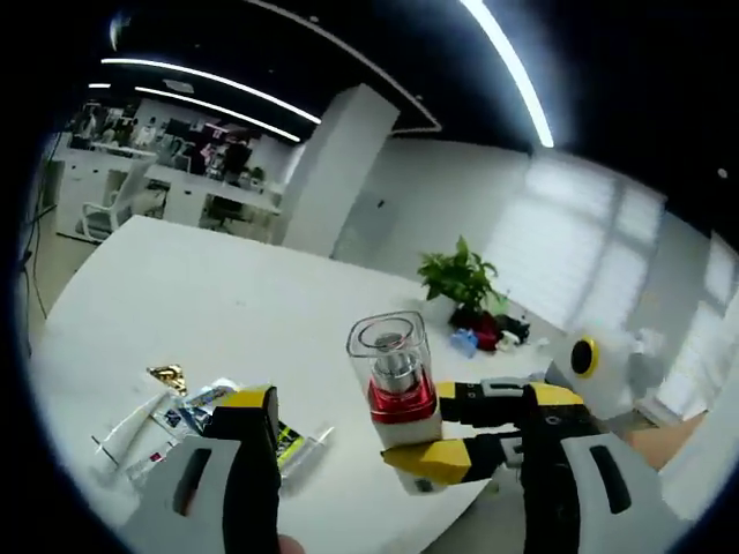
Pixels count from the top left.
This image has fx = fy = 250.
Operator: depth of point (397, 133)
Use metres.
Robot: 3.376 metres
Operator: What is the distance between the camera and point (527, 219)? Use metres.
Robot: 2.109 metres
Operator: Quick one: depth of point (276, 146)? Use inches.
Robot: 191.0 inches
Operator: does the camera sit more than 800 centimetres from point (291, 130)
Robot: nope
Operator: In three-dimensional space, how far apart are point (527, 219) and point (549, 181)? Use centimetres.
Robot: 51.1 centimetres
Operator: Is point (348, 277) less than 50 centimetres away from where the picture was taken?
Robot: nope
